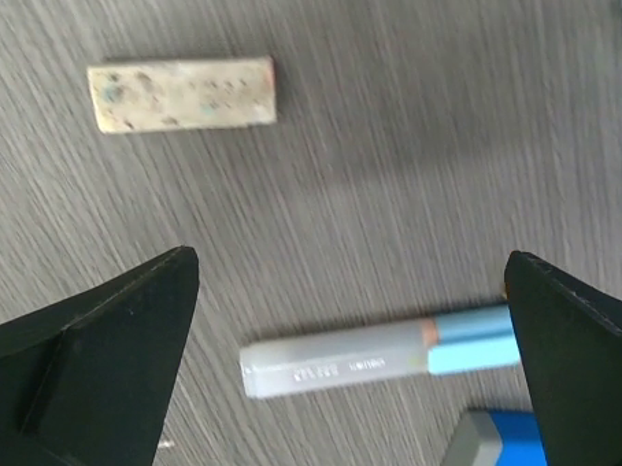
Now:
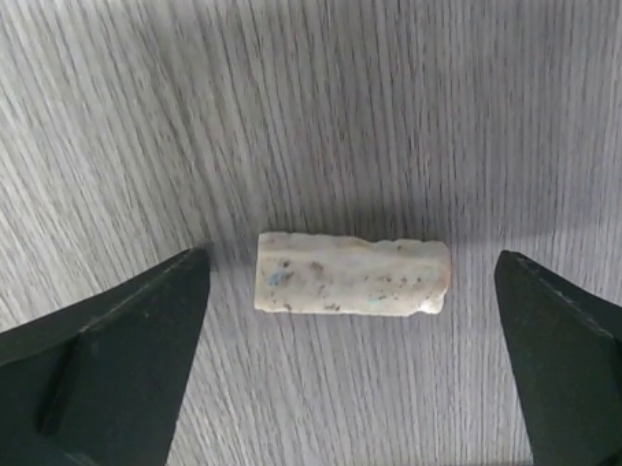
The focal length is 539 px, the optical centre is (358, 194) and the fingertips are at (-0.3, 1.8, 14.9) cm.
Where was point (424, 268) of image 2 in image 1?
[245, 70]
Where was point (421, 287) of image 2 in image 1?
[248, 91]
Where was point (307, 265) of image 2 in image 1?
[134, 76]
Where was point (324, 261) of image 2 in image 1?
[149, 71]
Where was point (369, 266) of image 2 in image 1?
[191, 71]
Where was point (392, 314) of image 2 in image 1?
[230, 125]
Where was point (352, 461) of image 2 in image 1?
[255, 316]
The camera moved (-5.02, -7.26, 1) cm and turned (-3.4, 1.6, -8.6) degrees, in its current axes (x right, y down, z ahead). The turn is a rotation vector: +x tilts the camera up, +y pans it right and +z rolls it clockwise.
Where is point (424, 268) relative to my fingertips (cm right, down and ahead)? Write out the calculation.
Match in image 1: (245, 70)
Lens distortion: small
Without the rotation = (245, 70) rotated by (3.4, -1.6, 8.6) degrees = (250, 18)
Shift in y = 18 - 268 = -250 px
Pixels from centre = 18 - 194 = -176 px
Depth = (focal length × move down - pixels from centre × move ahead) / shift = (539 × (-7.26) - (-176) × 1) / (-250) = (-3913.14 - (-176)) / (-250) = -3737.14 / (-250) = 14.9 cm
Right of the camera = (x - centre x) × depth / focal length = (424 - 358) × 14.9 / 539 = 1.8 cm
Down from the camera = (y - centre y) × depth / focal length = (268 - 194) × 14.9 / 539 = 2.0 cm
From the fingertips = (right, down, depth) - fingertips = (1.8, 2.0, 14.9) - (-0.3, 1.8, 14.9) = (2.1, 0.2, 0.0) cm
Is that point where the fingertips would close? maybe
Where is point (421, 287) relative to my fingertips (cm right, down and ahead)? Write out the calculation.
Match in image 1: (248, 91)
Lens distortion: small
Without the rotation = (248, 91) rotated by (3.4, -1.6, 8.6) degrees = (250, 40)
Shift in y = 40 - 287 = -247 px
Pixels from centre = 40 - 194 = -154 px
Depth = (focal length × move down - pixels from centre × move ahead) / shift = (539 × (-7.26) - (-154) × 1) / (-247) = (-3913.14 - (-154)) / (-247) = -3759.14 / (-247) = 15.2 cm
Right of the camera = (x - centre x) × depth / focal length = (421 - 358) × 15.2 / 539 = 1.8 cm
Down from the camera = (y - centre y) × depth / focal length = (287 - 194) × 15.2 / 539 = 2.6 cm
From the fingertips = (right, down, depth) - fingertips = (1.8, 2.6, 15.2) - (-0.3, 1.8, 14.9) = (2.1, 0.8, 0.3) cm
Is that point where the fingertips would close? maybe
